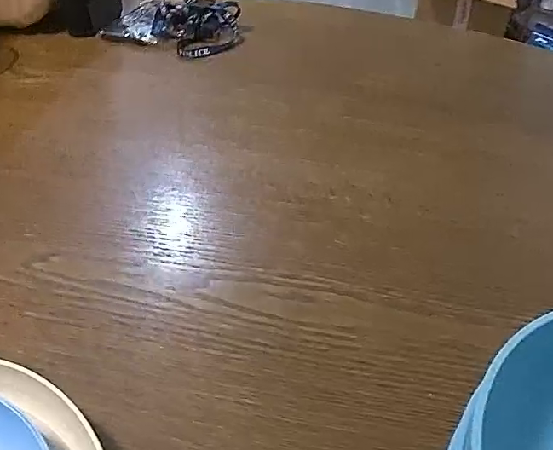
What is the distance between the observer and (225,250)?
1.313 feet

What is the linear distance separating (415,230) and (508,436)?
0.199 meters

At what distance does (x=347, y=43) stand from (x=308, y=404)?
409 millimetres

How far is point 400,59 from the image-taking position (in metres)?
0.600

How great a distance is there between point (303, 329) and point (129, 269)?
0.380 feet

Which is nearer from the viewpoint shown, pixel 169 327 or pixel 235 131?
pixel 169 327

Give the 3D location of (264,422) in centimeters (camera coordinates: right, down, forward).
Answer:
(-0.8, 9.8, 31.1)

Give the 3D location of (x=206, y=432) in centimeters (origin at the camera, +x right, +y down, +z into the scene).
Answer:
(-3.7, 10.2, 30.6)

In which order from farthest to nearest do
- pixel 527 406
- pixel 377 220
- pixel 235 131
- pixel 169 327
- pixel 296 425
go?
pixel 235 131 > pixel 377 220 > pixel 169 327 > pixel 296 425 > pixel 527 406

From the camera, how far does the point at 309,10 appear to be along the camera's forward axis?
0.675 m

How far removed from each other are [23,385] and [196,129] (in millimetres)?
261

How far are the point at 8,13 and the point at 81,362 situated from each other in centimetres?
44.9

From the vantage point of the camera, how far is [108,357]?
1.113ft

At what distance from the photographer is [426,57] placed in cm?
60.8

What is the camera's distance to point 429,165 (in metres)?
0.473

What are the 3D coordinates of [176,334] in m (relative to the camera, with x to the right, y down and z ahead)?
(-0.057, 0.060, 0.351)

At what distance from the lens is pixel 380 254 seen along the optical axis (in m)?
0.401

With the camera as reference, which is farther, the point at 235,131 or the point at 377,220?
the point at 235,131

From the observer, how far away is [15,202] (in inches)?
17.15

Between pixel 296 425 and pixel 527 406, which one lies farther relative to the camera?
pixel 296 425

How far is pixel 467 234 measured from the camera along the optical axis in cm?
41.8

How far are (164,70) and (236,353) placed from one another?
321 mm

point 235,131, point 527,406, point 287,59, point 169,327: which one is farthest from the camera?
point 287,59
